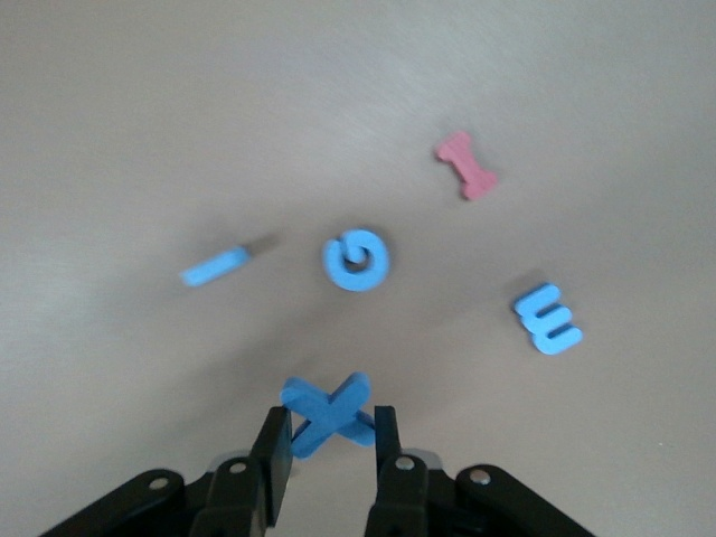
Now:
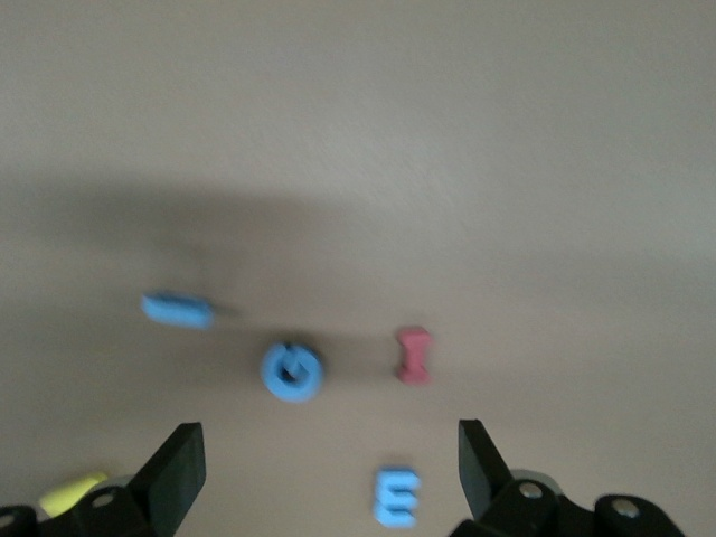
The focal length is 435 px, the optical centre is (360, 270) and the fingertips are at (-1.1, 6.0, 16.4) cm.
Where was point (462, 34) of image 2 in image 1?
out of view
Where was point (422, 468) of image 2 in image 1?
[554, 275]
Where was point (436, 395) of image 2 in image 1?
[515, 189]
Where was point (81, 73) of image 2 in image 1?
out of view
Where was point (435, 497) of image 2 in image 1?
[582, 296]
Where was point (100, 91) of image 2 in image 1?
out of view
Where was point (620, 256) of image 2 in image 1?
out of view
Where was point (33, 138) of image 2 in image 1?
out of view
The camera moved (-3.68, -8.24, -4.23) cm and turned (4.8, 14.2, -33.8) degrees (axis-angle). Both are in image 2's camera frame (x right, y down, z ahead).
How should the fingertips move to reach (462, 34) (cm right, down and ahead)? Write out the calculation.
In image 1: out of view, so can't triangulate
Depth: about 22.7 cm
Right of the camera: about 5.4 cm
Down from the camera: about -12.5 cm
Offset = (right, down, depth) - fingertips = (5.4, -12.5, 22.7) - (-1.1, 6.0, 16.4) = (6.5, -18.5, 6.3) cm
If I closed now, would that point be between the fingertips? no
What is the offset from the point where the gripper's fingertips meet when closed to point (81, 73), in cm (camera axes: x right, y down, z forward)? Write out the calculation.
In image 1: out of view, so can't triangulate
Depth: about 20.7 cm
Right of the camera: about -13.5 cm
Down from the camera: about -9.5 cm
Offset = (right, down, depth) - fingertips = (-13.5, -9.5, 20.7) - (-1.1, 6.0, 16.4) = (-12.4, -15.5, 4.3) cm
If I closed now, would that point be between the fingertips? no
